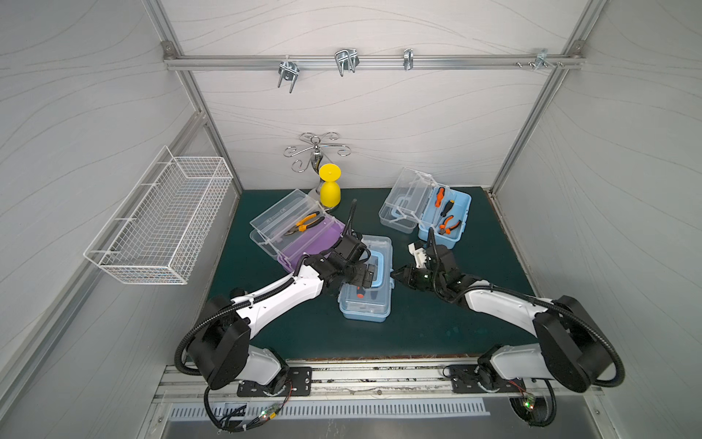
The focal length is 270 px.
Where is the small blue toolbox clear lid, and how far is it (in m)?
(406, 207), 1.039 m
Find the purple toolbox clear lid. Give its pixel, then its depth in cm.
(290, 221), 98.8 cm
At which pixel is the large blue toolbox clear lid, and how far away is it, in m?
(356, 303), 0.805 m
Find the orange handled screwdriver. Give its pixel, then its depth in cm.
(441, 192), 110.4 cm
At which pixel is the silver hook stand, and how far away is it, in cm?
(313, 155), 96.5 cm
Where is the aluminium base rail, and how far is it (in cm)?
(343, 381), 76.0 cm
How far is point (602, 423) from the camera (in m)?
0.71
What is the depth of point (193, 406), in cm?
70.8
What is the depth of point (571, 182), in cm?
84.2
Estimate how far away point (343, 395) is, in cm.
73.5
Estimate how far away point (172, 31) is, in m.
0.77
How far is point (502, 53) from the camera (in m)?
0.83
